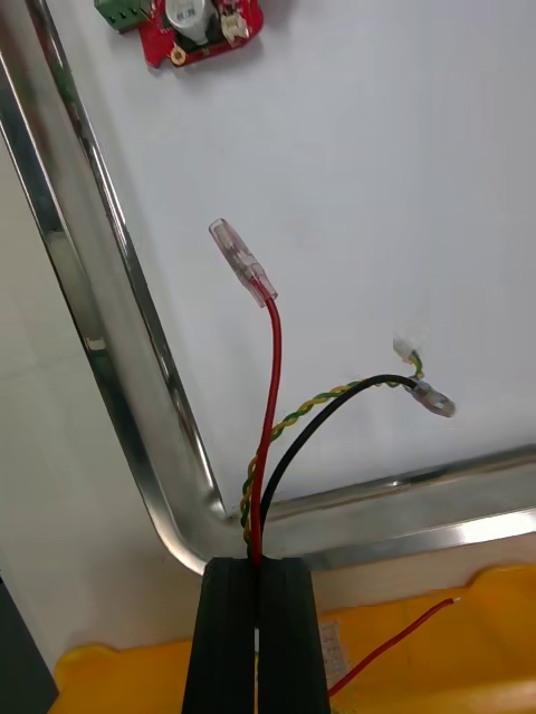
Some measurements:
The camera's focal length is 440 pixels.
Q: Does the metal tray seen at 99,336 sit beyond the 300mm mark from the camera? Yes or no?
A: No.
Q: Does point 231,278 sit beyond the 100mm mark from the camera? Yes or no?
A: Yes.
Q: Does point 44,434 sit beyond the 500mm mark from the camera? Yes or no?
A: No.
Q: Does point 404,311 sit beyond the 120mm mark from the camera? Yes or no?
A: Yes.
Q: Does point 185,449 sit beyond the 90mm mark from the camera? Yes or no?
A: Yes.
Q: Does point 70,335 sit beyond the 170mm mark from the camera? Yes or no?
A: Yes.
